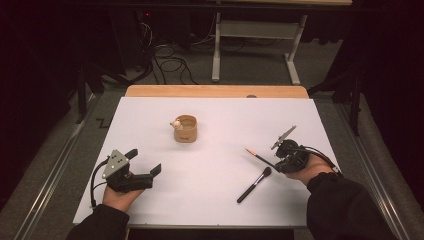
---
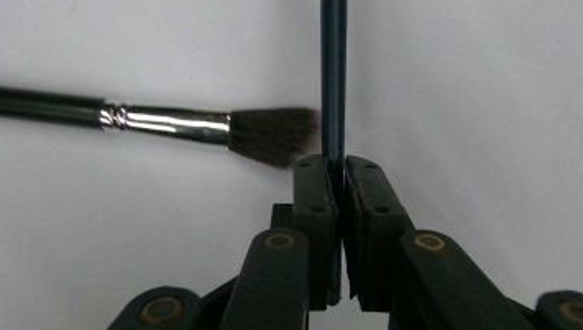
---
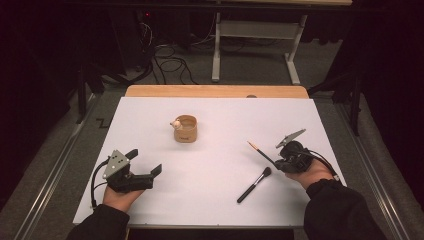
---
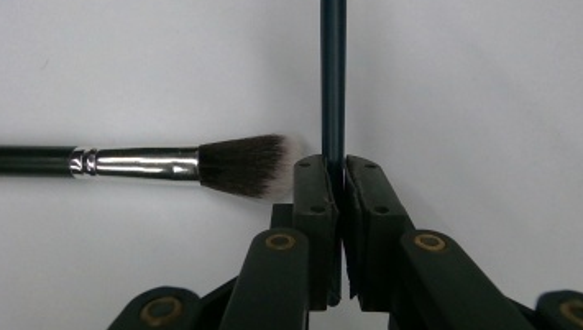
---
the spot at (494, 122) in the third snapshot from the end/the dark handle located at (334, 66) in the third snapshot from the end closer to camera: dark handle located at (334, 66) in the third snapshot from the end
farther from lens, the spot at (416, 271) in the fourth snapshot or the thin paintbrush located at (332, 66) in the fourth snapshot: thin paintbrush located at (332, 66) in the fourth snapshot
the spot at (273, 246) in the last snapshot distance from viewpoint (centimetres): 7
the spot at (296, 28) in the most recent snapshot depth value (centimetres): 15
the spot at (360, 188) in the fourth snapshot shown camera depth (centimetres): 9
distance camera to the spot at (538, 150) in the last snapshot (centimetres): 14
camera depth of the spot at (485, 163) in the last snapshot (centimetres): 14
